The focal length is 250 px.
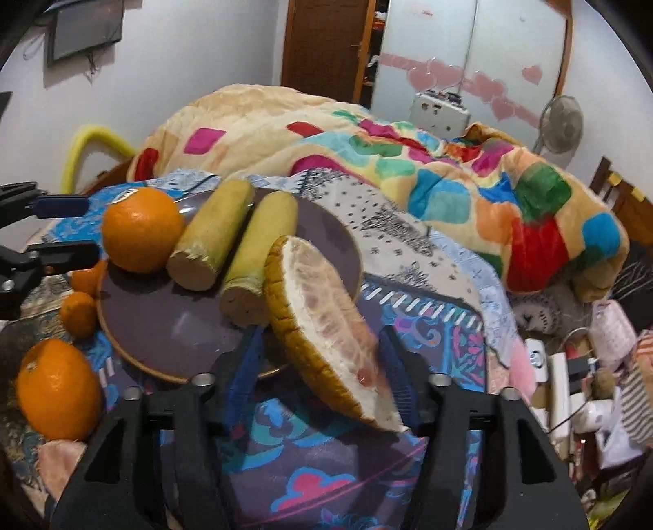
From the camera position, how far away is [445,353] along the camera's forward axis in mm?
145

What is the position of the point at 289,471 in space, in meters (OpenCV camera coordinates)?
(-0.014, 0.097, 0.093)

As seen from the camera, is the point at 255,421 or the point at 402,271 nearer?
the point at 255,421

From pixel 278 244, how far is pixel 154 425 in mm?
93

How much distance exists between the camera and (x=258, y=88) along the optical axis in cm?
64.1

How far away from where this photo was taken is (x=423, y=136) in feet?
2.527

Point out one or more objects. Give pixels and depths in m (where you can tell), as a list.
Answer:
- dark plate (163,326): 0.133 m
- pomelo wedge (323,318): 0.104 m
- power strip (559,387)

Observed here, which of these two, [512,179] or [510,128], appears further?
[510,128]

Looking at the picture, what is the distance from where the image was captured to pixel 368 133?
676mm

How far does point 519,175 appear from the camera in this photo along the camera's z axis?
427 mm

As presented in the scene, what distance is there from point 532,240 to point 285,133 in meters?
0.532

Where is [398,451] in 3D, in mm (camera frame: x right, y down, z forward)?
(41, 95, 102)

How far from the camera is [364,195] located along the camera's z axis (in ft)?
1.121

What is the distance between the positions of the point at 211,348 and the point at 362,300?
0.104 metres

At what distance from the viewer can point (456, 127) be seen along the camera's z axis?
1.168 m

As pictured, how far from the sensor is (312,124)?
0.534m

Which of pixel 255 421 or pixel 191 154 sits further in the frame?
pixel 191 154

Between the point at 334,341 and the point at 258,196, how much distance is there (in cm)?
17.5
